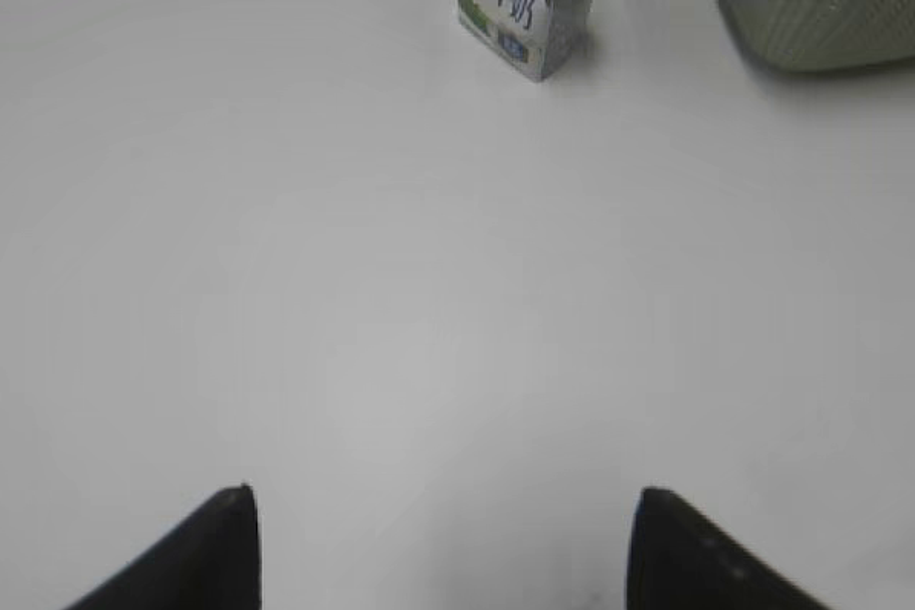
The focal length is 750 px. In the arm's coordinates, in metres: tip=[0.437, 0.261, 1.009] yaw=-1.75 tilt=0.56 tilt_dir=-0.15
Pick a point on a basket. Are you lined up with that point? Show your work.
Basket: pixel (825, 31)
Where the gripper would land: (442, 516)
Error right in the picture ~ 0.184 m
Error up in the picture ~ 0.233 m
Picture right, in the arm's axes = (cos(yaw), sin(yaw)) = (cos(-1.75), sin(-1.75)) = (-0.178, -0.984)
Picture up, in the arm's axes = (-sin(yaw), cos(yaw)) = (0.984, -0.178)
Move = error right * picture right + error up * picture up = 0.184 * (-0.178, -0.984) + 0.233 * (0.984, -0.178) = (0.197, -0.223) m
New position = tip + move = (0.437, 0.261) + (0.197, -0.223) = (0.634, 0.038) m
Distance to move = sqrt(0.197**2 + (-0.223)**2) = 0.298 m
Lined up (within 0.02 m)? 0.298 >= 0.02, so no
